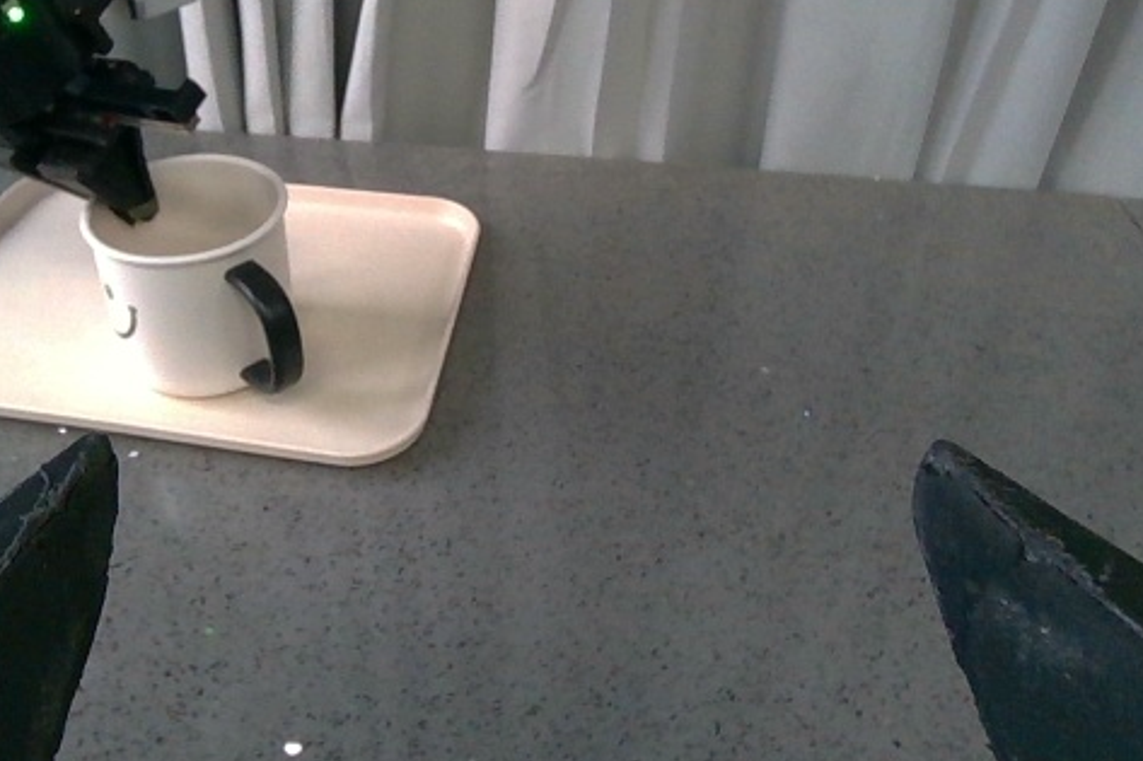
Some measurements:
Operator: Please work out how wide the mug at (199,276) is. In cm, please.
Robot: roughly 8.4 centimeters
